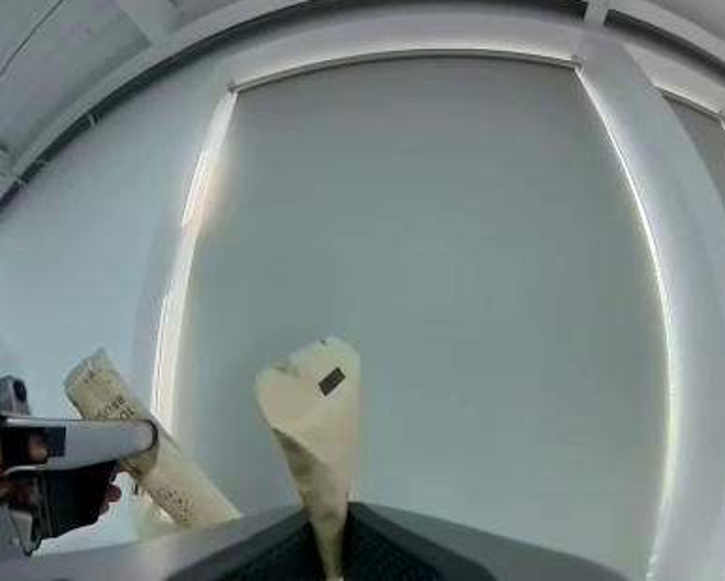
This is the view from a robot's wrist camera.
Operator: The spot at pixel [188, 518] or the spot at pixel [489, 333], which one's closer?
Robot: the spot at pixel [188, 518]
Operator: I'm trying to figure out how much farther back the spot at pixel [92, 190] is than the spot at pixel [126, 429]. Any idea? I need it in cm.
Robot: ~85.4 centimetres
Operator: Is distance camera to the spot at pixel [190, 209] smaller than 70 centimetres? Yes or no?
Robot: no
Operator: Depth estimate for the spot at pixel [139, 160], please. I need it in cm.
Robot: ~103.7 centimetres
Operator: For this image, determine the depth of the spot at pixel [299, 343]. I need it in cm.
Robot: ~77.9 centimetres
